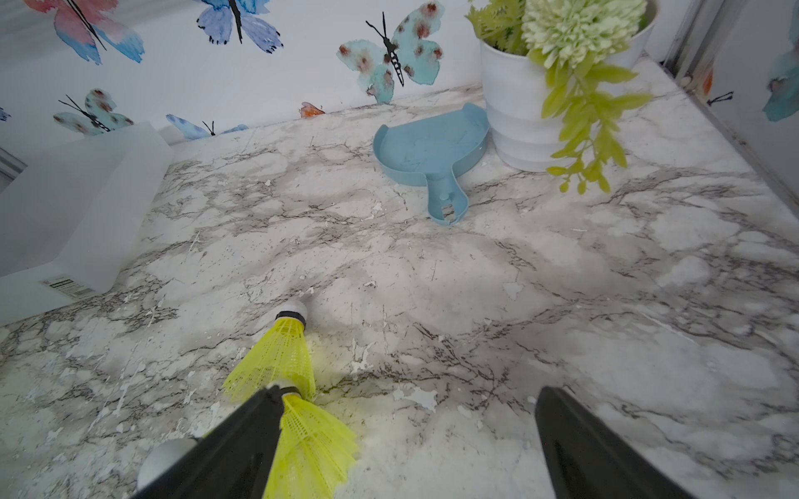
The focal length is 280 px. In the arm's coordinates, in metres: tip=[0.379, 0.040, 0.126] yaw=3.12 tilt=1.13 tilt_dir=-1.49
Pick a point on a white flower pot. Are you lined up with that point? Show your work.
White flower pot: at (519, 121)
Spot straight below the gripper: (438, 442)
Error right in the picture ≈ 0.092 m
Error up in the picture ≈ 0.214 m
Picture right, in the arm's axes = (cos(yaw), sin(yaw)) = (cos(3.12), sin(3.12)) = (-1.000, 0.022)
Picture up, in the arm's axes = (-sin(yaw), cos(yaw)) = (-0.022, -1.000)
Move = error right × picture right + error up × picture up = 0.092 × (-1.000, 0.022) + 0.214 × (-0.022, -1.000) = (-0.097, -0.212) m
Target = tip + move = (0.379, 0.040) + (-0.097, -0.212) = (0.282, -0.172) m
Distance to move = √((-0.097)² + (-0.212)²) = 0.233 m
Lined up (within 0.02 m)? 0.233 ≥ 0.02, so no
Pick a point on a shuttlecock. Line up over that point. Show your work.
Shuttlecock: at (281, 353)
Spot straight below the gripper: (438, 442)
Error right in the picture ≈ -0.102 m
Error up in the picture ≈ 0.045 m
Picture right, in the arm's axes = (cos(yaw), sin(yaw)) = (cos(3.12), sin(3.12)) = (-1.000, 0.022)
Picture up, in the arm's axes = (-sin(yaw), cos(yaw)) = (-0.022, -1.000)
Move = error right × picture right + error up × picture up = -0.102 × (-1.000, 0.022) + 0.045 × (-0.022, -1.000) = (0.101, -0.047) m
Target = tip + move = (0.379, 0.040) + (0.101, -0.047) = (0.480, -0.007) m
Distance to move = √(0.101² + (-0.047)²) = 0.111 m
Lined up to begin with (within 0.02 m)? 0.111 ≥ 0.02, so no
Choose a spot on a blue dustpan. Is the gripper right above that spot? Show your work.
Blue dustpan: at (432, 146)
Spot straight below the gripper: (438, 442)
Error right in the picture ≈ 0.015 m, after correcting for the viewing angle (in raw pixels, the point is left of the landing spot)
Error up in the picture ≈ 0.281 m
Picture right, in the arm's axes = (cos(yaw), sin(yaw)) = (cos(3.12), sin(3.12)) = (-1.000, 0.022)
Picture up, in the arm's axes = (-sin(yaw), cos(yaw)) = (-0.022, -1.000)
Move = error right × picture right + error up × picture up = 0.015 × (-1.000, 0.022) + 0.281 × (-0.022, -1.000) = (-0.021, -0.281) m
Target = tip + move = (0.379, 0.040) + (-0.021, -0.281) = (0.358, -0.241) m
Distance to move = √((-0.021)² + (-0.281)²) = 0.282 m
Lined up (within 0.02 m)? 0.282 ≥ 0.02, so no
